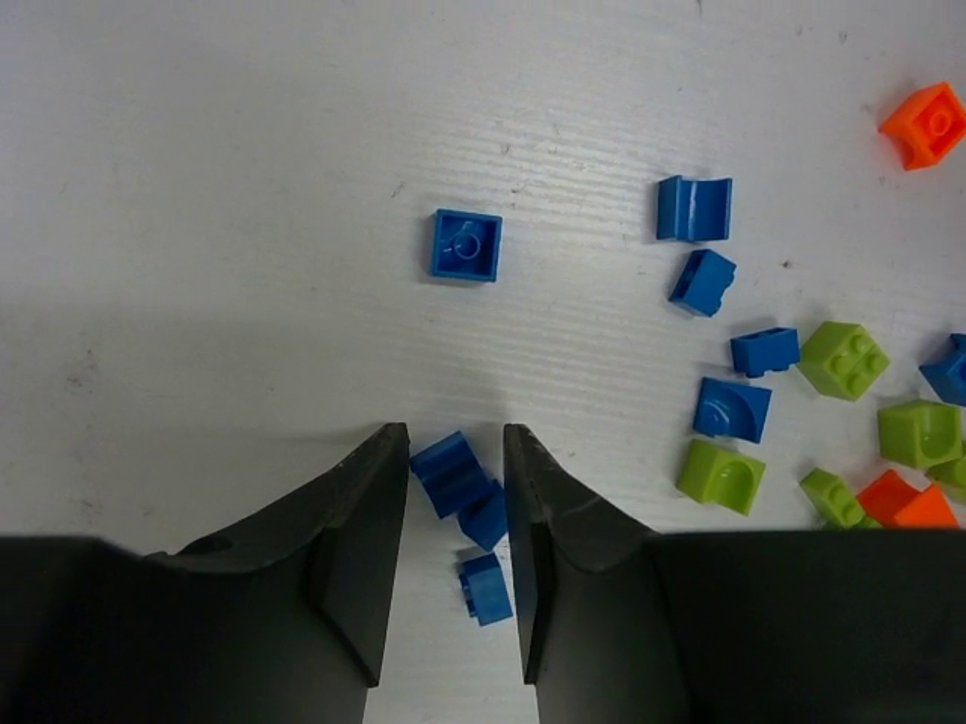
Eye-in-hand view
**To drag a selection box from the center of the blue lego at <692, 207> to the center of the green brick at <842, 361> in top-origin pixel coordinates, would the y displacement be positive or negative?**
positive

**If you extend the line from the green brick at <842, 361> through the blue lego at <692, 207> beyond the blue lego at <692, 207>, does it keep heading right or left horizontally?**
left

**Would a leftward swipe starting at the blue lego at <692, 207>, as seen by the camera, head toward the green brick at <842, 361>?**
no

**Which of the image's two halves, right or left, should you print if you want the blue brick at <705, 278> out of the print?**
left

